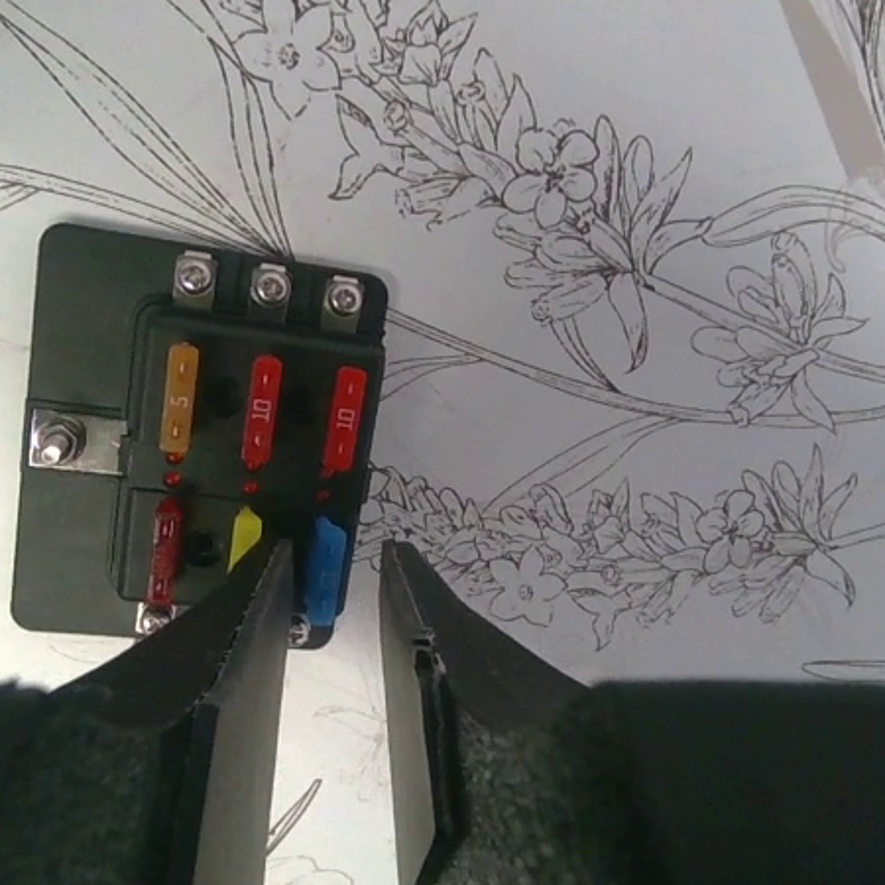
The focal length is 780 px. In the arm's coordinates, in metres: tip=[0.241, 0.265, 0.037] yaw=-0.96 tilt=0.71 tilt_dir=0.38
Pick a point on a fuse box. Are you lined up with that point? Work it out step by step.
Fuse box: at (203, 396)
Spot straight below the gripper: (314, 552)
Gap right in the image ≈ -0.021 m
Gap up in the image ≈ 0.032 m
Image right, in the arm's axes = (cos(yaw), sin(yaw)) = (cos(-0.96), sin(-0.96)) = (0.574, -0.819)
Image up, in the arm's axes = (-sin(yaw), cos(yaw)) = (0.819, 0.574)
Move = gap right · image right + gap up · image up = -0.021 · (0.574, -0.819) + 0.032 · (0.819, 0.574) = (0.014, 0.036) m
Target = tip + move = (0.241, 0.265) + (0.014, 0.036) = (0.255, 0.301) m
Distance to move = √(0.014² + 0.036²) = 0.039 m
Lined up (within 0.02 m)? 0.039 ≥ 0.02, so no
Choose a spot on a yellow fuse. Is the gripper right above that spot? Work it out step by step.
Yellow fuse: at (185, 356)
Spot straight below the gripper: (314, 552)
Gap right in the image ≈ -0.023 m
Gap up in the image ≈ 0.038 m
Image right, in the arm's axes = (cos(yaw), sin(yaw)) = (cos(-0.96), sin(-0.96)) = (0.574, -0.819)
Image up, in the arm's axes = (-sin(yaw), cos(yaw)) = (0.819, 0.574)
Move = gap right · image right + gap up · image up = -0.023 · (0.574, -0.819) + 0.038 · (0.819, 0.574) = (0.018, 0.041) m
Target = tip + move = (0.241, 0.265) + (0.018, 0.041) = (0.259, 0.306) m
Distance to move = √(0.018² + 0.041²) = 0.045 m
Lined up (within 0.02 m)? 0.045 ≥ 0.02, so no
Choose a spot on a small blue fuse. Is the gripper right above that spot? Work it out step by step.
Small blue fuse: at (325, 563)
Spot straight below the gripper: (314, 552)
Gap right in the image ≈ 0.002 m
Gap up in the image ≈ -0.003 m
Image right, in the arm's axes = (cos(yaw), sin(yaw)) = (cos(-0.96), sin(-0.96)) = (0.574, -0.819)
Image up, in the arm's axes = (-sin(yaw), cos(yaw)) = (0.819, 0.574)
Move = gap right · image right + gap up · image up = 0.002 · (0.574, -0.819) + (-0.003) · (0.819, 0.574) = (-0.001, -0.003) m
Target = tip + move = (0.241, 0.265) + (-0.001, -0.003) = (0.240, 0.262) m
Distance to move = √((-0.001)² + (-0.003)²) = 0.003 m
Lined up (within 0.02 m)? 0.003 < 0.02, so yes
